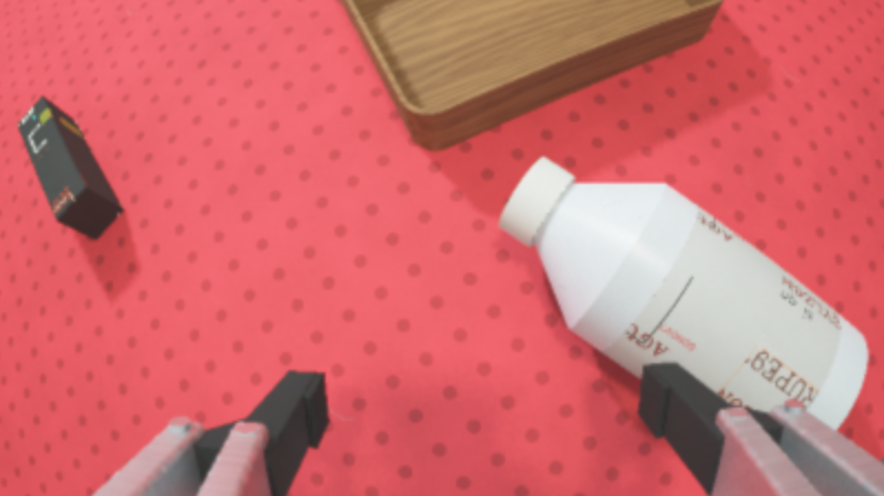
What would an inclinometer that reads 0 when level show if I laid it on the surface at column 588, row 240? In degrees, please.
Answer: 40 degrees
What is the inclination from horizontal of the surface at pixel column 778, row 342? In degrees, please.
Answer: 5 degrees
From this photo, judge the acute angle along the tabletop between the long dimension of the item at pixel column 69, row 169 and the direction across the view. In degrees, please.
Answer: 46 degrees
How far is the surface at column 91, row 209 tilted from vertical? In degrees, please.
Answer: 0 degrees
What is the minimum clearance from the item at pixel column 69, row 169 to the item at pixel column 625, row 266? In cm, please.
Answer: 19 cm
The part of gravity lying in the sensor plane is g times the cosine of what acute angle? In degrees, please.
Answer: 74 degrees
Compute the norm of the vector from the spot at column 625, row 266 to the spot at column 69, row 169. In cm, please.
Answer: 24 cm
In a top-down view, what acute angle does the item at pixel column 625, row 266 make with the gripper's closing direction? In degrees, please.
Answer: 37 degrees
